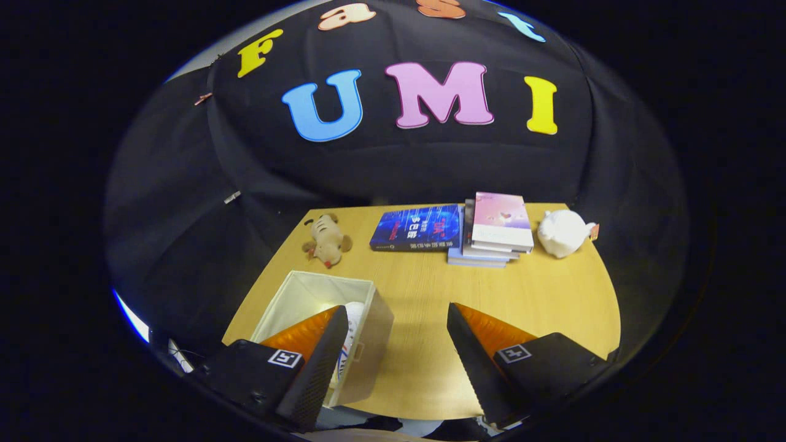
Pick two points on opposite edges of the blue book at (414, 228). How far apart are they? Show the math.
Actual size ~ 27.1 cm
Edge pixels: (375, 229), (461, 227)
Size in the image = sqrt((461 - 375)**2 + (229 - 227)**2) = 86 px
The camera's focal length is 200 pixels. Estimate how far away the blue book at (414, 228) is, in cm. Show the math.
Distance from the camera = focal length * actual size / size in the image = 200 * 27.1 / 86 = 63.0 cm
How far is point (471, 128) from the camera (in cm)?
62.3
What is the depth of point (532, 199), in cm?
78.0
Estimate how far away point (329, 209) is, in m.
0.944
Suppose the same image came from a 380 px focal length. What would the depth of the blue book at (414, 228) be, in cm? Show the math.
Distance from the camera = focal length * actual size / size in the image = 380 * 27.1 / 86 = 119.7 cm
